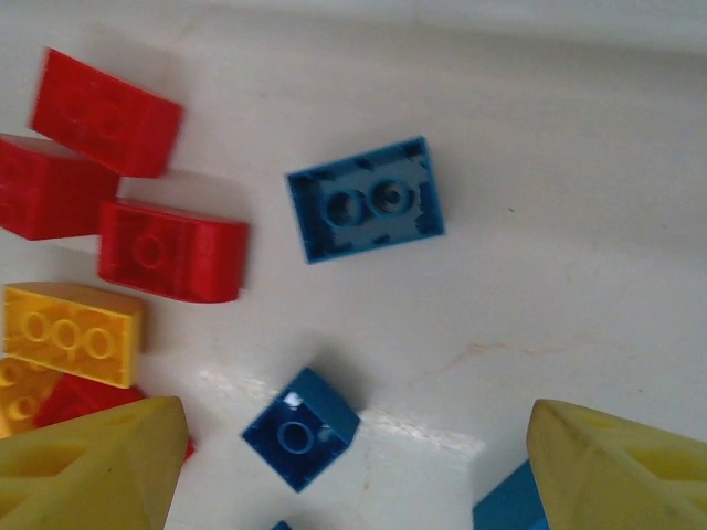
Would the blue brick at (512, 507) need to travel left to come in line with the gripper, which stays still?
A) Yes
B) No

A) Yes

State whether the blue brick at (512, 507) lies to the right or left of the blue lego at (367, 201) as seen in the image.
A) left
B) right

B) right

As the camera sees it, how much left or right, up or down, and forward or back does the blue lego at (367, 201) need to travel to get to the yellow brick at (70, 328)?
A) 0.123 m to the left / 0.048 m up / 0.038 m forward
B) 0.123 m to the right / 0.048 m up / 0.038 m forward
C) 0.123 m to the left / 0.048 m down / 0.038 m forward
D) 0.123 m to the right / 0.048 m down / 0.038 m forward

C) 0.123 m to the left / 0.048 m down / 0.038 m forward

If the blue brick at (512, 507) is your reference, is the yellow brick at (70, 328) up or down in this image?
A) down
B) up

B) up

